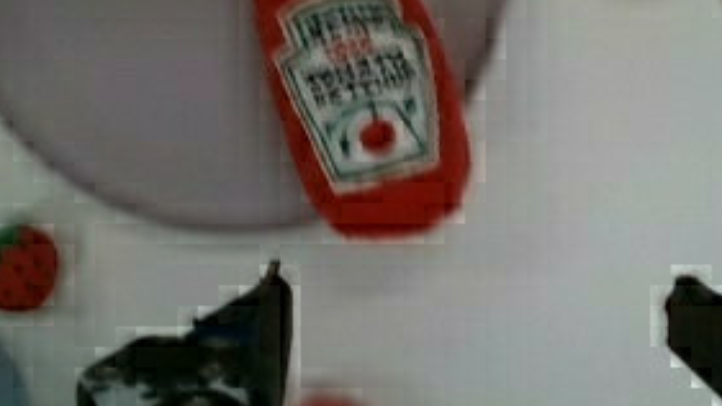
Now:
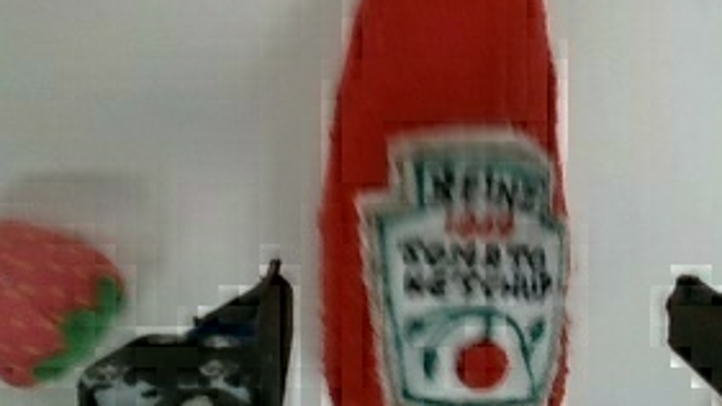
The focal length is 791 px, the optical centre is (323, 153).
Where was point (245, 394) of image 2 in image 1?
on the gripper
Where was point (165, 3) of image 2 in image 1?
out of view
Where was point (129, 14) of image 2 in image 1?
out of view
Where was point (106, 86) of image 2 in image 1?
out of view
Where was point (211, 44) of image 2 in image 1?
out of view
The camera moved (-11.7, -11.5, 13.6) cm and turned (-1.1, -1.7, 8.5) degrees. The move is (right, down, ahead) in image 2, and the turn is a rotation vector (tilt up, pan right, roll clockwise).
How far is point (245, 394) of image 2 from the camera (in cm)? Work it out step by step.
In image 1: it moves with the camera, so can't triangulate
Depth ~ 10.8 cm
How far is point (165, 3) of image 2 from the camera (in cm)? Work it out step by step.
In image 1: out of view, so can't triangulate
Depth ~ 23.8 cm
